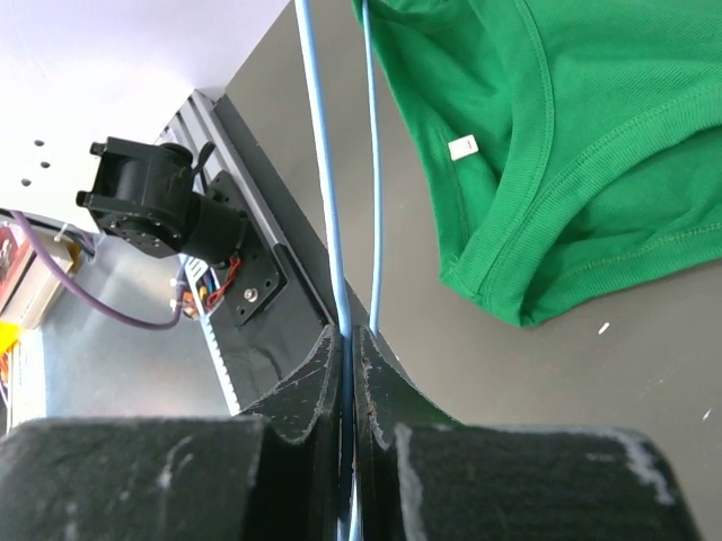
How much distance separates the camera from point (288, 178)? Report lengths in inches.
18.4in

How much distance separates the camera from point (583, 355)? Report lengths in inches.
10.1in

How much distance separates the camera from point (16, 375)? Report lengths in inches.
29.6in

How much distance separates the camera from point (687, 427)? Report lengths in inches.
8.7in

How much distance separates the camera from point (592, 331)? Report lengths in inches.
10.1in

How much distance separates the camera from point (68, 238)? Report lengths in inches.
28.1in

